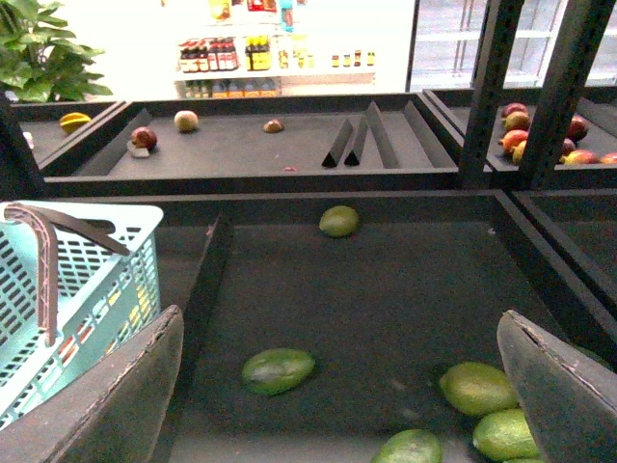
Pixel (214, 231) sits 0.775 m from the camera.
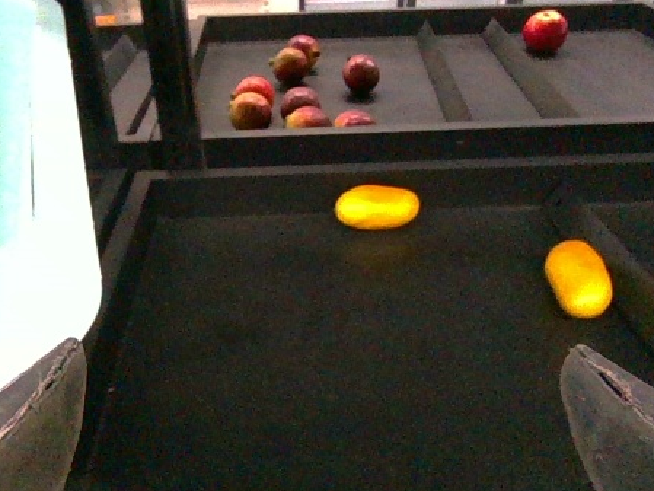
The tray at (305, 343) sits 0.670 m from the camera.
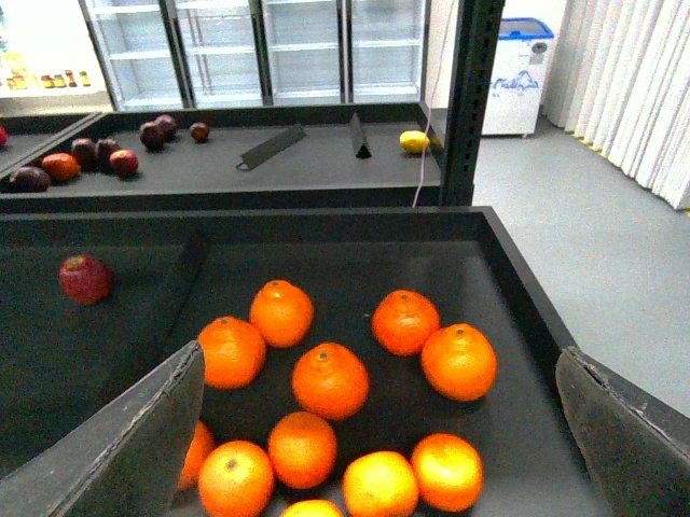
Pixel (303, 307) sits 0.637 m from the camera.
